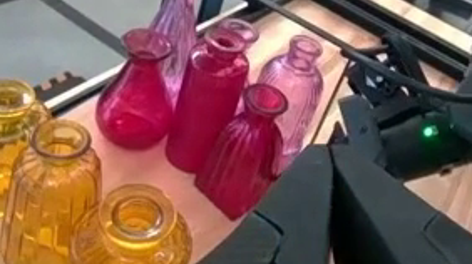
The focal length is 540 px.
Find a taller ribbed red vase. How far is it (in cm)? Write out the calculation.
Position in the image: (216, 72)
Edges: (179, 91), (235, 110)
Size in pixels = √((235 − 179)² + (110 − 91)²) = 59 px
Real size ≈ 4.9 cm
Distance from the camera = focal length × real size / size in pixels = 540 × 4.9 / 59 = 44.8 cm
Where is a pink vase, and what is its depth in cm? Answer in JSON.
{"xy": [238, 176], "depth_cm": 44.9}
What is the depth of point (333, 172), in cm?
9.0
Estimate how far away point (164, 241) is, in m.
0.313
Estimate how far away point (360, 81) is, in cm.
46.6
